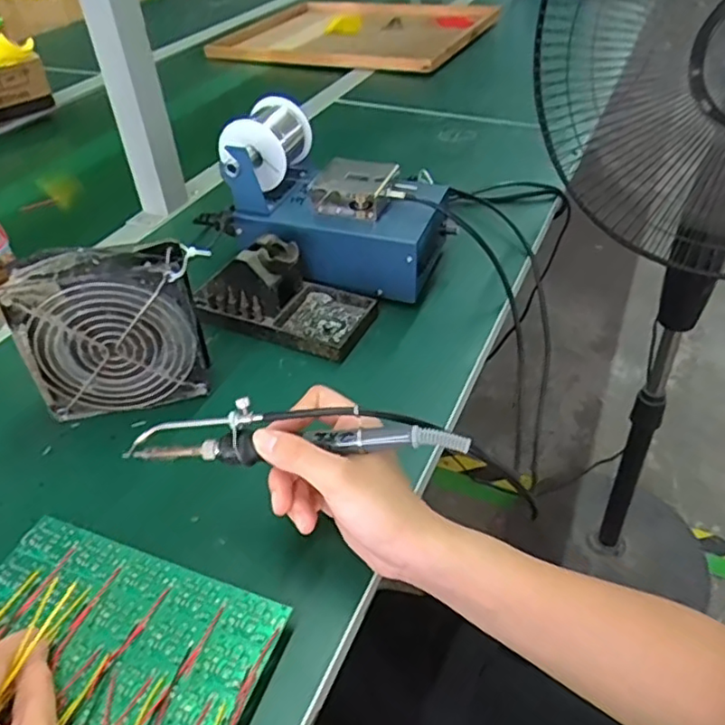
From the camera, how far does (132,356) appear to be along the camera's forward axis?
1.501 feet

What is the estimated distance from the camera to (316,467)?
34.7cm

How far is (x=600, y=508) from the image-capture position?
1281mm

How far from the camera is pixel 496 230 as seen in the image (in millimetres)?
685

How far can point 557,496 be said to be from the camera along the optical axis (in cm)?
128.5

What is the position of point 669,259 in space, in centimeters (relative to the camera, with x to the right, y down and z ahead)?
(33.3, -11.1, 68.3)

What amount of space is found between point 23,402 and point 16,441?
39mm

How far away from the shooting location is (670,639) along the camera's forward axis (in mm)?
334

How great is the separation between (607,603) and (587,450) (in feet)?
3.713

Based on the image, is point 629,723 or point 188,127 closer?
point 629,723

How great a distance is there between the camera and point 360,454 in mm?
359

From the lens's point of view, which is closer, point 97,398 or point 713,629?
point 713,629

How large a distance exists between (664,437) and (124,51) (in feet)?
4.407

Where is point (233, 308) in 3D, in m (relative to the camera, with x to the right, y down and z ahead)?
(-0.113, -0.047, 0.550)

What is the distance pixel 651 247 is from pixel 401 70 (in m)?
0.609

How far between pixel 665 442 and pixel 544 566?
1.233 m

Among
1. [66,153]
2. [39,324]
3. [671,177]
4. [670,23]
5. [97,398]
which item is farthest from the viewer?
[66,153]

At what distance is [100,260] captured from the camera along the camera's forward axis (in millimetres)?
430

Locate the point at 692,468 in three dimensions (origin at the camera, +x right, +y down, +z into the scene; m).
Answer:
(0.718, 0.231, 1.366)

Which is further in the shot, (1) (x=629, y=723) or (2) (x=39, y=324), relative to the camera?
(2) (x=39, y=324)

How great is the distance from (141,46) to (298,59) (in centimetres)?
60.9

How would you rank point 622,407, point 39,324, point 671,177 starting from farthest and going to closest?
1. point 622,407
2. point 671,177
3. point 39,324

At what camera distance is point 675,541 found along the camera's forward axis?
1.185 m
